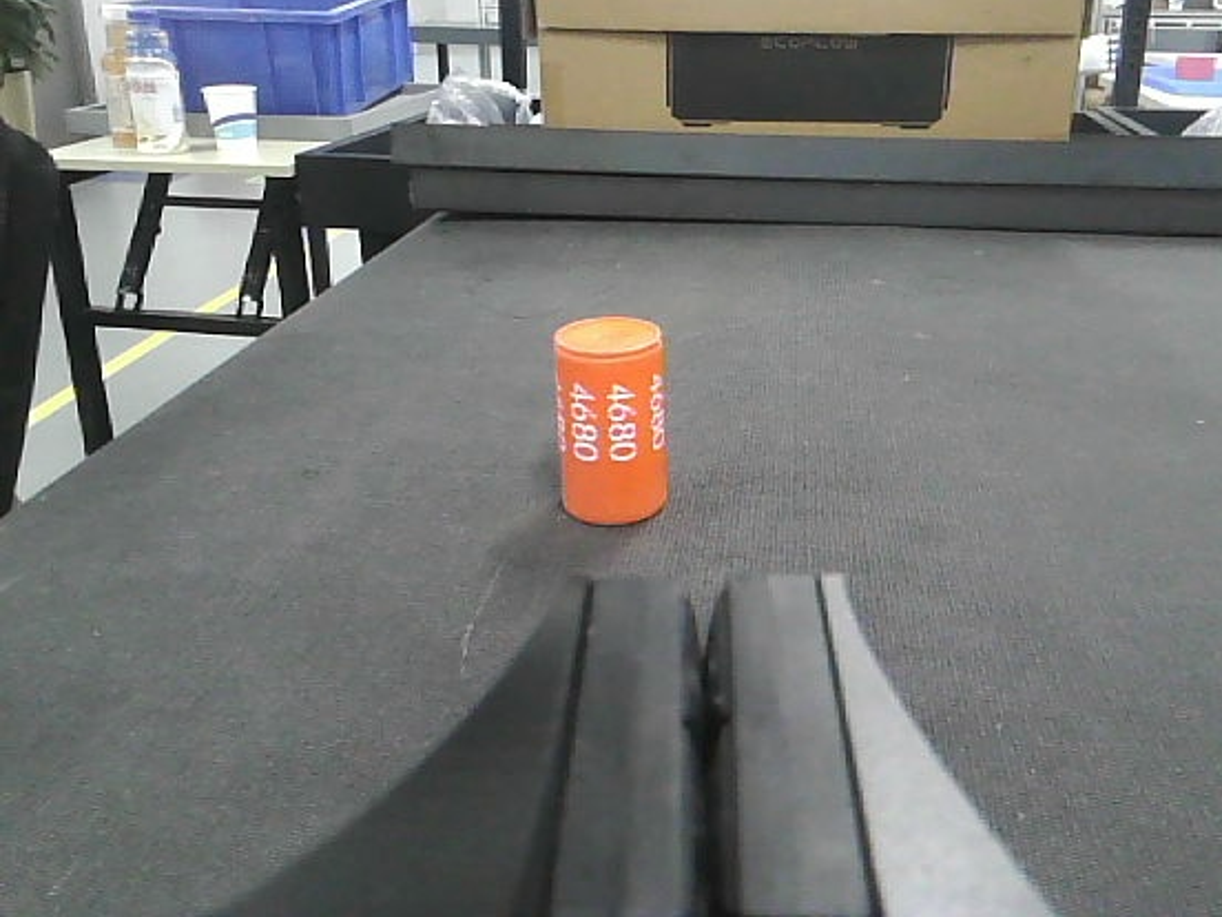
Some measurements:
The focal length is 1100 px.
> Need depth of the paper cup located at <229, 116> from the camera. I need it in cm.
150.3 centimeters
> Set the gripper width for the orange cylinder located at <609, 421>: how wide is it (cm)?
4.4 centimeters
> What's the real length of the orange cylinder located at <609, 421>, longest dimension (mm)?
89 millimeters
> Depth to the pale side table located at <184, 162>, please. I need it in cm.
144.3 centimeters
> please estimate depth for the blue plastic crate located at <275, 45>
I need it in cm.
158.2 centimeters
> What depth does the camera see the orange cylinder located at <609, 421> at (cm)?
45.0 centimeters
